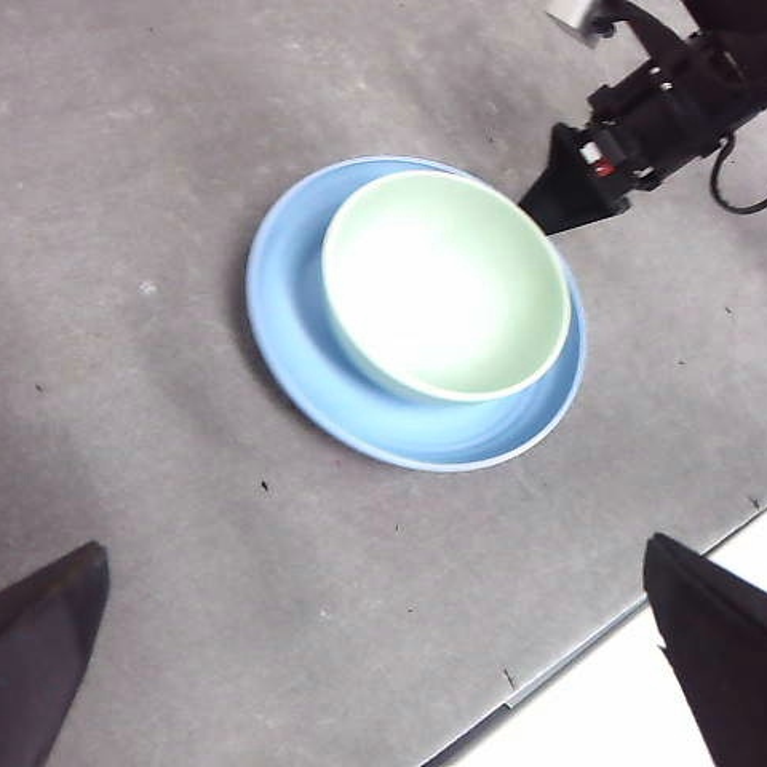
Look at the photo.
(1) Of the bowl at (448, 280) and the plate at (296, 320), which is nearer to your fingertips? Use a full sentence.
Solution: Measured against the bowl at (448, 280) and the plate at (296, 320), the gripper tips sit closer to the plate.
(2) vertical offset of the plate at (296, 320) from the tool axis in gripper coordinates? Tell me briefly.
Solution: Move 3.7 cm down.
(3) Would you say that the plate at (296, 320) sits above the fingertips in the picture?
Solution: Yes.
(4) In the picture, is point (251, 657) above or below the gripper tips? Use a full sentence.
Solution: Point (251, 657) appears below the gripper tips in the picture.
